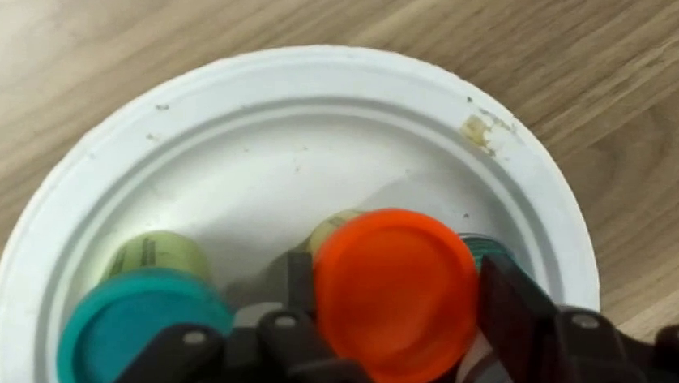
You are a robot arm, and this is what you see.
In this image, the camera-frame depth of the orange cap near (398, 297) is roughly 17 centimetres.
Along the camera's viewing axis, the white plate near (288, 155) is 21 centimetres out.
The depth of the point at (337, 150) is 21 centimetres.
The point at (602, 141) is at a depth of 23 centimetres.
